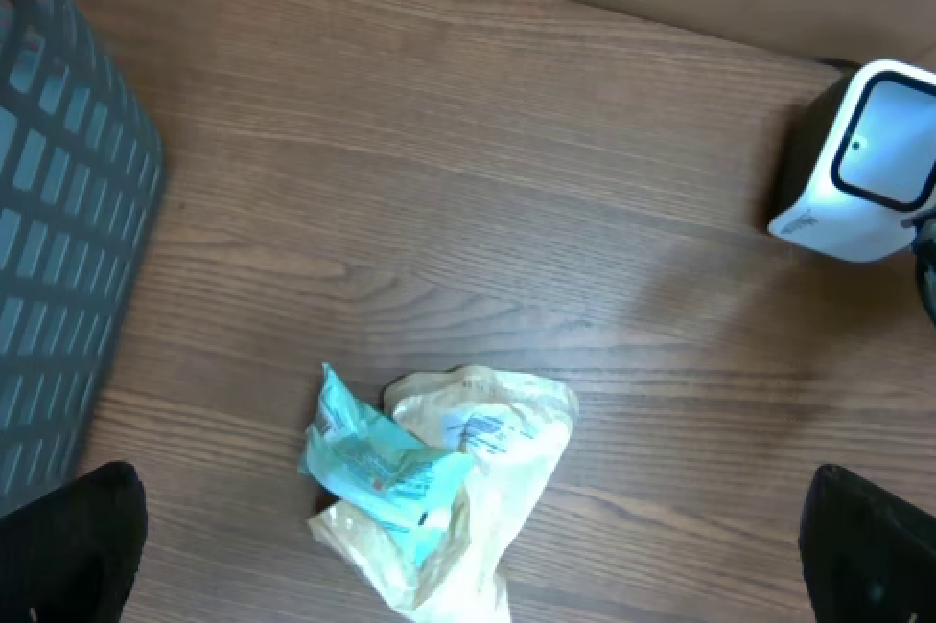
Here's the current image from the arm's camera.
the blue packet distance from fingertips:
29.1 cm
